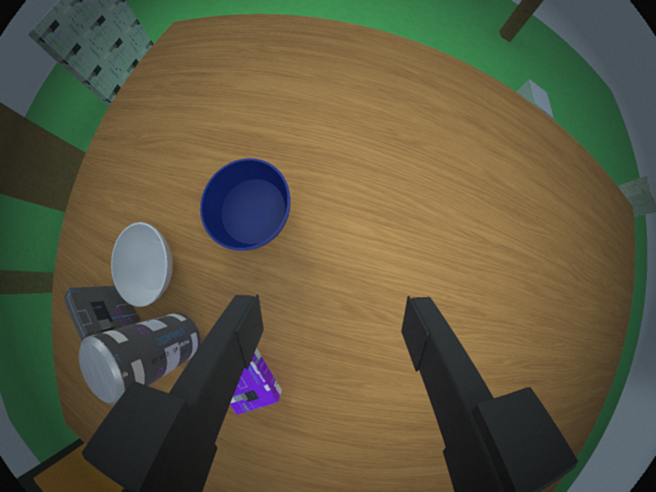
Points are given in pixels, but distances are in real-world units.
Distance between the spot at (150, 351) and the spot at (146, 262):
13.6cm
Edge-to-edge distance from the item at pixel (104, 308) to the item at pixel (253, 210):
15.4cm
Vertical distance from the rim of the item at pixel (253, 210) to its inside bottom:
3.3cm
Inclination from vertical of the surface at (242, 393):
90 degrees
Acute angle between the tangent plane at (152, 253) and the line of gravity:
90 degrees
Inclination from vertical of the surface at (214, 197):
12 degrees
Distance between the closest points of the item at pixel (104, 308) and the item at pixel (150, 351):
4.0cm
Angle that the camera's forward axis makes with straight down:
6 degrees
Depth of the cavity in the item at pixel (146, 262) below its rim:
3.0cm
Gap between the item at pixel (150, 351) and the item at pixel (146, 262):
1.7cm
